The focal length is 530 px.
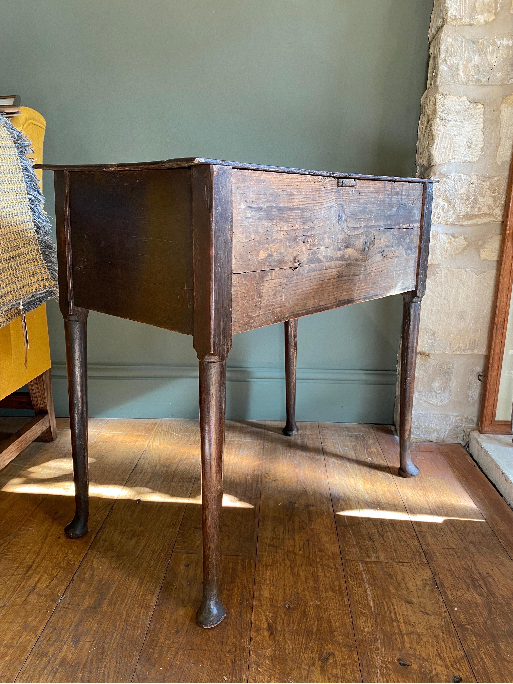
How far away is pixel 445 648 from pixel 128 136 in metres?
1.55

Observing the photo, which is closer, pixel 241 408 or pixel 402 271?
pixel 402 271

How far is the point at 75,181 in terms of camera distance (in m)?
1.02

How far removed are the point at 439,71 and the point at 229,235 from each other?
3.35ft

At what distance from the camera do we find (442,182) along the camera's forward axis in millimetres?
1501

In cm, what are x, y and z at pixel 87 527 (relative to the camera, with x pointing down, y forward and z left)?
(42, 121, 38)

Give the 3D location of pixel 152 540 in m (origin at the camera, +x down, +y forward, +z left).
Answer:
(0.44, 1.17, 0.23)

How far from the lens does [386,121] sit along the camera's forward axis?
1.62m

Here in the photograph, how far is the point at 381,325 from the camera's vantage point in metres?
1.76

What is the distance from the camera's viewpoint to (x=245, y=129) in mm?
1633

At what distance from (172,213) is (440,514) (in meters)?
0.96

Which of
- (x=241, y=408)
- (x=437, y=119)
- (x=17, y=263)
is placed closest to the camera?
(x=17, y=263)

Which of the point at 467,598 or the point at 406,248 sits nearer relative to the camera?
the point at 467,598

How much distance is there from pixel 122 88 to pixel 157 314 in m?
1.04

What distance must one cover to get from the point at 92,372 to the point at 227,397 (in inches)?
18.3

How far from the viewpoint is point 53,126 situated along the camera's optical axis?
5.46ft

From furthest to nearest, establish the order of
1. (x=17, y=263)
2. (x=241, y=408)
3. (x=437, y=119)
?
(x=241, y=408)
(x=437, y=119)
(x=17, y=263)

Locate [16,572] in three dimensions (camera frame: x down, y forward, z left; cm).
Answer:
(46, 107, 48)

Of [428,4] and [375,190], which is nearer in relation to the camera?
[375,190]

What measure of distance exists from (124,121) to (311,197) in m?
0.95

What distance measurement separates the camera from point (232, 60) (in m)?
1.59

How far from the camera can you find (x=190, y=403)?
5.95 feet

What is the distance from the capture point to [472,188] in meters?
1.50
